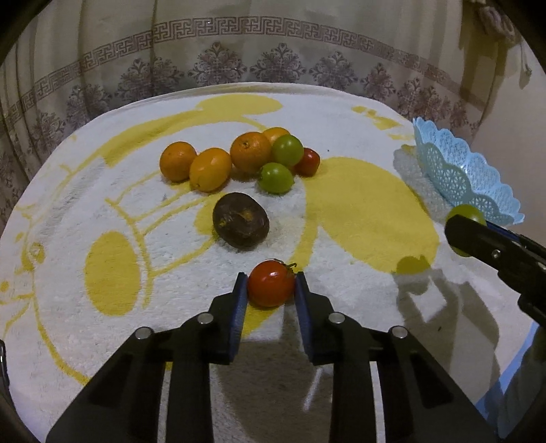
**nearer the camera? the dark brown fruit or the red tomato
Tell me briefly.**
The red tomato, I think.

**Width across the dark brown fruit, please. Give it in millimeters. No need to be exact. Tell me briefly.**
Around 40 millimetres across.

**How far does the red tomato at column 271, row 287 sit from the white-and-yellow towel at column 358, row 204? Give it in millimeters. No need to be exact. Tell me briefly.**
122 millimetres or so.

**Compute the depth of the white-and-yellow towel in camera coordinates. Give it in millimeters. No need to be exact. Tell me briefly.**
Its depth is about 183 millimetres.

